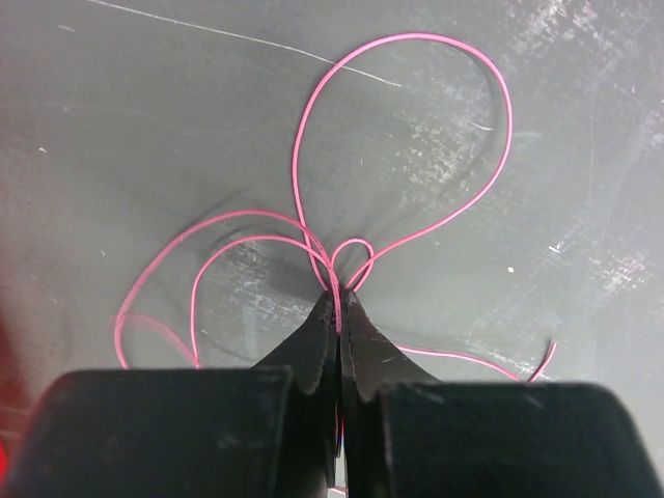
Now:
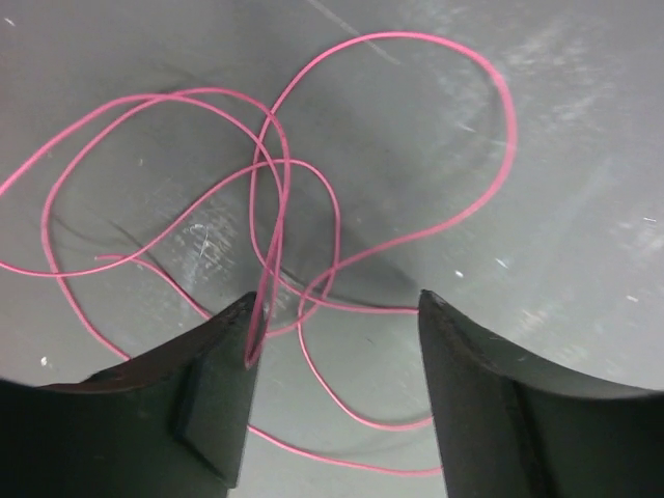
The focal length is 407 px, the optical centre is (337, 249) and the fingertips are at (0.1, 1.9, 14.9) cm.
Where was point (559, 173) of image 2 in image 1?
[596, 147]
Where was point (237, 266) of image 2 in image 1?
[292, 311]
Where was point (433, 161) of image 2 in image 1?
[458, 169]
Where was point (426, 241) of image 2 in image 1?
[471, 247]
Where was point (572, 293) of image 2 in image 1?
[636, 261]
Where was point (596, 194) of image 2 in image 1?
[641, 157]
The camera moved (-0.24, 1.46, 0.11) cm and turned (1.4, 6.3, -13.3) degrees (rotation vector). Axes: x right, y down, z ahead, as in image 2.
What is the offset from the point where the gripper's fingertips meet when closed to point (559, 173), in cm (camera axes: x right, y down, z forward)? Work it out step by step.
Same point in image 1: (596, 147)
Lens distortion: small
With the camera's turn undone = (596, 147) rotated by (-1.4, -6.3, 13.3) degrees = (550, 217)
Parallax in y = 217 − 173 = 44 px
Pixels from centre = 217 − 249 = -32 px
Depth = (focal length × move down − pixels from centre × move ahead) ÷ parallax = (407 × 1.46 − (-32) × 0.11) ÷ 44 = (594.22 − (-3.52)) ÷ 44 = 597.74 ÷ 44 = 13.6 cm
Right of the camera = (x − centre x) × depth ÷ focal length = (559 − 337) × 13.6 ÷ 407 = 7.4 cm
Down from the camera = (y − centre y) × depth ÷ focal length = (173 − 249) × 13.6 ÷ 407 = -2.5 cm
Offset = (right, down, depth) − fingertips = (7.4, -2.5, 13.6) − (0.1, 1.9, 14.9) = (7.3, -4.4, -1.3) cm
If I closed now, would that point be between the fingertips? no
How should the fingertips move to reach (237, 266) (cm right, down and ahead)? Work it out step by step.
Same point in image 1: (292, 311)
Lens distortion: small
With the camera's turn undone = (292, 311) rotated by (-1.4, -6.3, 13.3) degrees = (231, 305)
Parallax in y = 305 − 266 = 39 px
Pixels from centre = 305 − 249 = 56 px
Depth = (focal length × move down − pixels from centre × move ahead) ÷ parallax = (407 × 1.46 − 56 × 0.11) ÷ 39 = (594.22 − 6.16) ÷ 39 = 588.06 ÷ 39 = 15.1 cm
Right of the camera = (x − centre x) × depth ÷ focal length = (237 − 337) × 15.1 ÷ 407 = -3.7 cm
Down from the camera = (y − centre y) × depth ÷ focal length = (266 − 249) × 15.1 ÷ 407 = 0.6 cm
Offset = (right, down, depth) − fingertips = (-3.7, 0.6, 15.1) − (0.1, 1.9, 14.9) = (-3.8, -1.3, 0.2) cm
If I closed now, would that point be between the fingertips? maybe
